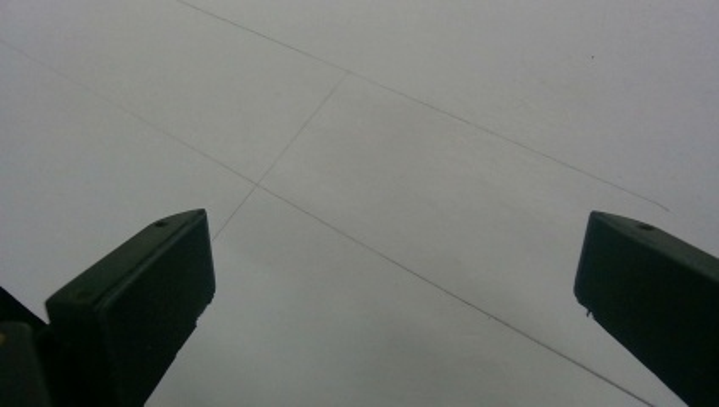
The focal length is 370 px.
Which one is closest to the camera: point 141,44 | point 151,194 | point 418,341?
point 418,341

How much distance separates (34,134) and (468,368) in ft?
0.901

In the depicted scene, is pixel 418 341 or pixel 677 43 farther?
pixel 677 43

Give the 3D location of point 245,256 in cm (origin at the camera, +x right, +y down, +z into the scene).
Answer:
(-5.7, 2.7, 18.3)

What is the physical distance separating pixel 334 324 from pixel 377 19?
7.87 inches

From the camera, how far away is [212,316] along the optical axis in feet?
0.562

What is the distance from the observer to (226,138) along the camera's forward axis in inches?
8.42

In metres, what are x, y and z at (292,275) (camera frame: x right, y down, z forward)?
(-0.032, 0.035, 0.178)

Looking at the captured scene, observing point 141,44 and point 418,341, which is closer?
point 418,341

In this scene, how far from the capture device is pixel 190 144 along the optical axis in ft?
0.699

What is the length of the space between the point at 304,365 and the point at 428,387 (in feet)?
0.177

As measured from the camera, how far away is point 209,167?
20.6 cm

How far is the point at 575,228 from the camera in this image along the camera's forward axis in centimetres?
18.2

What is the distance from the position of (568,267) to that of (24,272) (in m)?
0.268

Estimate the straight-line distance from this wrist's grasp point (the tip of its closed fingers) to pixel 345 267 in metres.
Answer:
0.072

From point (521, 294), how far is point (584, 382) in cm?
4.2

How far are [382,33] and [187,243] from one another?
0.701 feet

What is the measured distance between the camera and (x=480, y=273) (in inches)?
6.87

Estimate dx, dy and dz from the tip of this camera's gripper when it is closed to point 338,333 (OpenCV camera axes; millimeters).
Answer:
(-18, 52, 54)

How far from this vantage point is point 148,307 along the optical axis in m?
0.064

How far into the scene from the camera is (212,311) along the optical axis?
17.2cm

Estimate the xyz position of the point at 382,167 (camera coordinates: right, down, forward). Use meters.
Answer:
(0.013, -0.020, 0.201)

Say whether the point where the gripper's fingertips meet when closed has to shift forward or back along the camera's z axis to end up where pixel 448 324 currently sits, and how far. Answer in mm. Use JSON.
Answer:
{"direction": "forward", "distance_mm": 53}

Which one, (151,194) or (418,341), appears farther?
(151,194)

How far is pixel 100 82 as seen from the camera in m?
0.237

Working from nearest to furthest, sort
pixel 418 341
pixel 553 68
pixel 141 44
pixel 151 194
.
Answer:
pixel 418 341
pixel 151 194
pixel 553 68
pixel 141 44

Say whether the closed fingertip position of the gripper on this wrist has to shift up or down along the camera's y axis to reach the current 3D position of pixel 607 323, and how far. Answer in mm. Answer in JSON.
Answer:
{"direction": "down", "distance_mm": 22}
